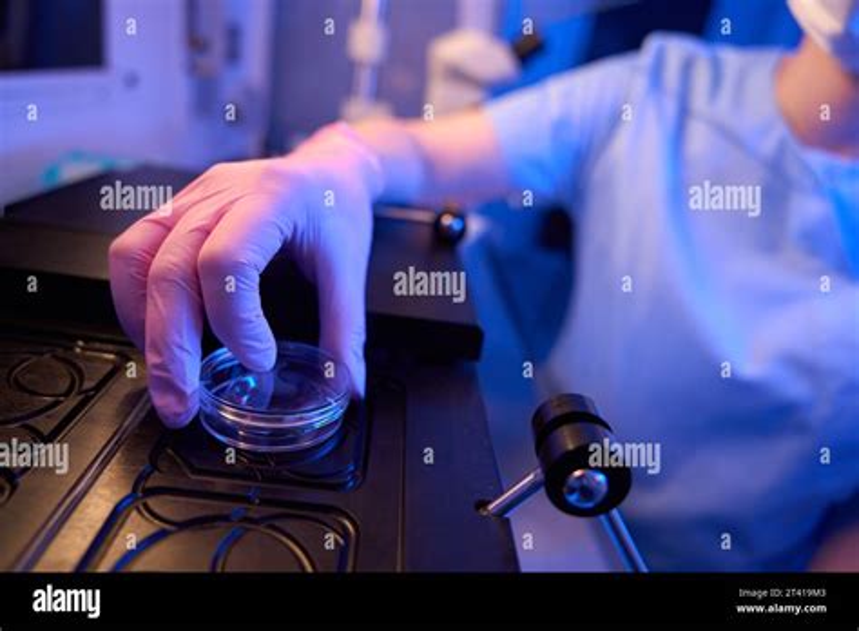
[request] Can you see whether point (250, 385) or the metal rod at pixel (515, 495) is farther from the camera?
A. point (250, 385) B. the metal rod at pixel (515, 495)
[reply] A
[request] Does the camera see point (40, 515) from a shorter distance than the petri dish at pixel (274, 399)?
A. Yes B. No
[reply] A
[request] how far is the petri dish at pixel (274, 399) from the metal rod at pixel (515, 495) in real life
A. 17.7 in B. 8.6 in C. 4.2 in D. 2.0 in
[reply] C
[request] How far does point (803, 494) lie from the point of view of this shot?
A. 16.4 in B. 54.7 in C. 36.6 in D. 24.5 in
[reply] A
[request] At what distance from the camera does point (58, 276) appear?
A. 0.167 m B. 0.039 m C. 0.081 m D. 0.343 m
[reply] D
